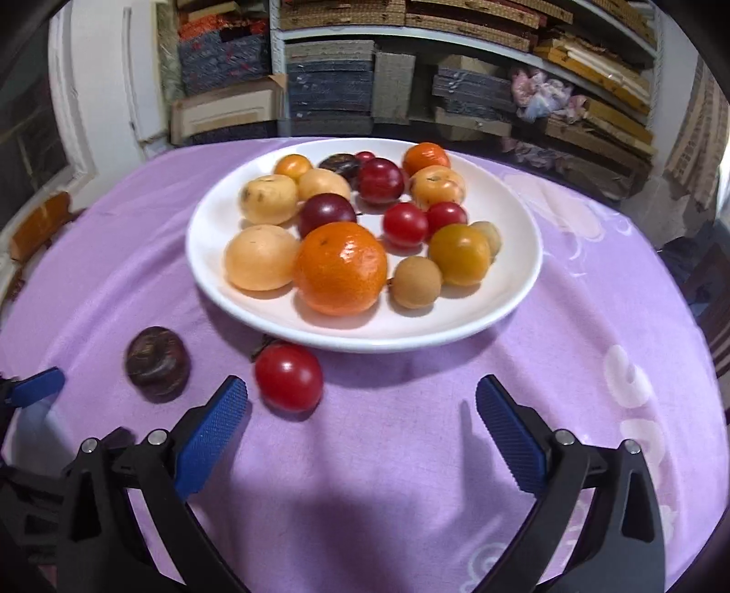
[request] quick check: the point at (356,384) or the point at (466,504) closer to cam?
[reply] It's the point at (466,504).
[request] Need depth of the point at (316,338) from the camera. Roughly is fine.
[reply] Roughly 11cm.
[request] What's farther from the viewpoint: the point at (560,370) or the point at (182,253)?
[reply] Probably the point at (182,253).
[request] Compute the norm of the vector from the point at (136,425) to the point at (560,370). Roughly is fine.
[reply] approx 25cm
